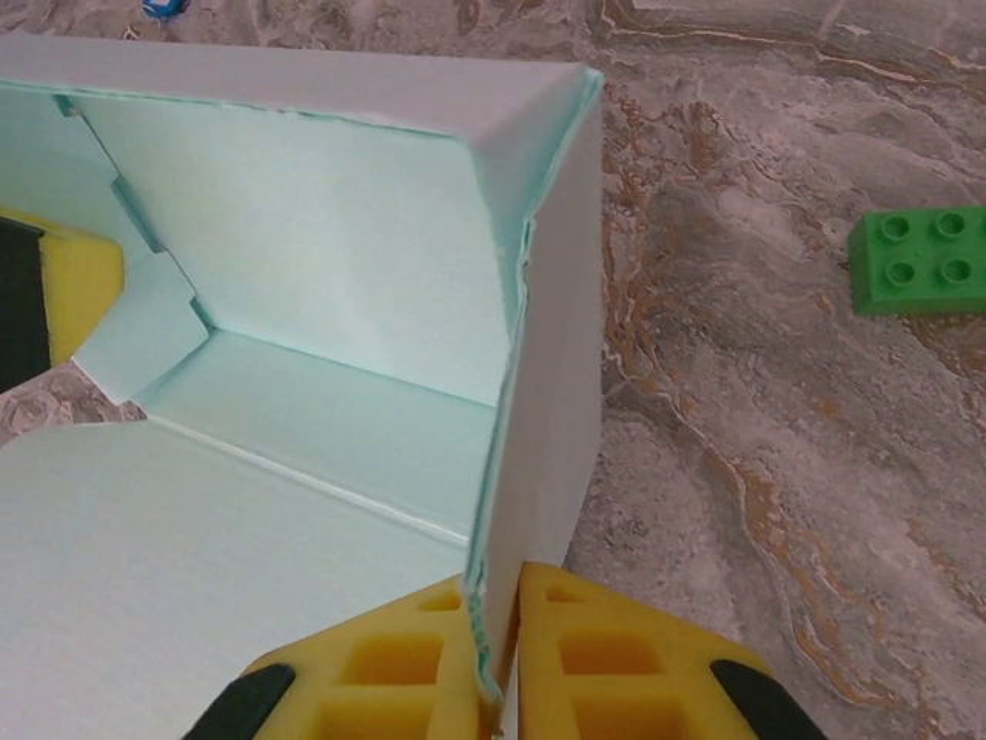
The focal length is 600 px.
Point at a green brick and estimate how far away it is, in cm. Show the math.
Pixel: (915, 261)
Edges: (916, 210), (919, 311)
Apparent span = √((919 - 916)² + (311 - 210)²) = 101 px
Actual span ≈ 3.4 cm
Distance from the camera = focal length × actual span / apparent span = 600 × 3.4 / 101 = 20.2 cm
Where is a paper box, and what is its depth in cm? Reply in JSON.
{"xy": [350, 332], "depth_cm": 19.0}
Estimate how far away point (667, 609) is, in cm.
21.4
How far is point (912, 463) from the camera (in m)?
0.20
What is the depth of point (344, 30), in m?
0.30
